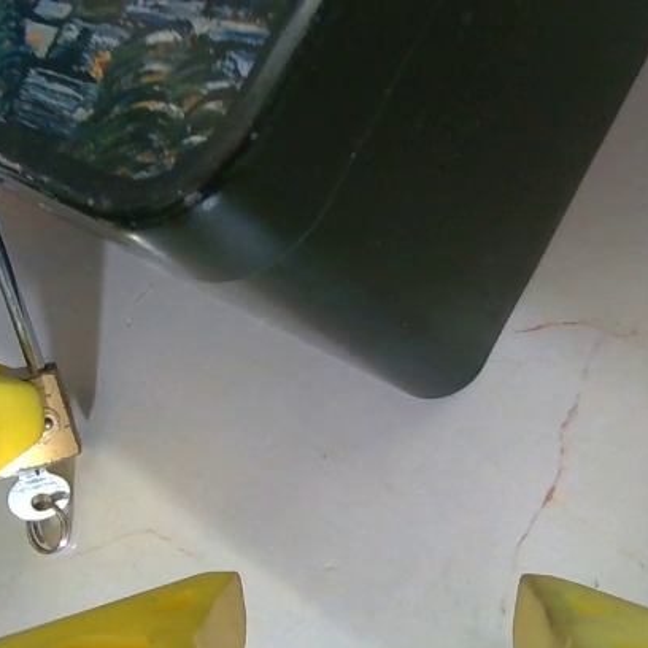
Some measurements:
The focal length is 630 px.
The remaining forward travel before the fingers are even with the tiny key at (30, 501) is 7.3 cm.
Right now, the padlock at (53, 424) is 11.9 cm from the gripper tips.
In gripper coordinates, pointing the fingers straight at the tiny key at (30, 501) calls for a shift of 9.9 cm to the left and 3.8 cm down.
